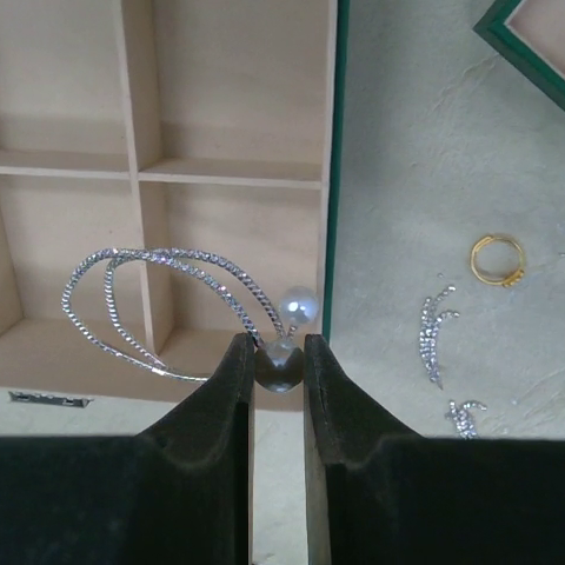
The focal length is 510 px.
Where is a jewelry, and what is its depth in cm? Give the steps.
Position in the image: (513, 277)
Opposite edges: (470, 258), (524, 263)
Size in pixels = sqrt((524 - 470)^2 + (263 - 258)^2) = 54 px
Actual size: about 2.4 cm
Depth = focal length * actual size / size in pixels = 510 * 2.4 / 54 = 22.7 cm
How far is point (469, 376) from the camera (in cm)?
25.0
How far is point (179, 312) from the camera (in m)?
0.24
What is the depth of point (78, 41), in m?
0.20
